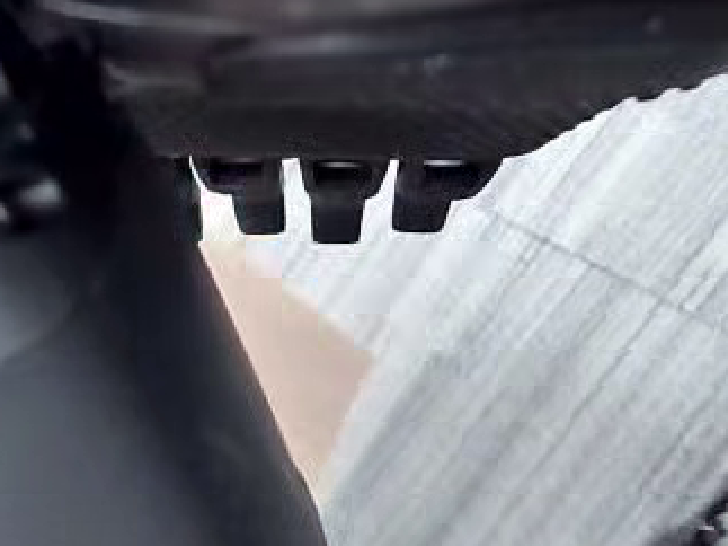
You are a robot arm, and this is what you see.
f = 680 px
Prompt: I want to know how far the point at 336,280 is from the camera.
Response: about 0.708 metres

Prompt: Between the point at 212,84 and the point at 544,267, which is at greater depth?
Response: the point at 544,267

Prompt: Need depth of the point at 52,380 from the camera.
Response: about 0.048 metres

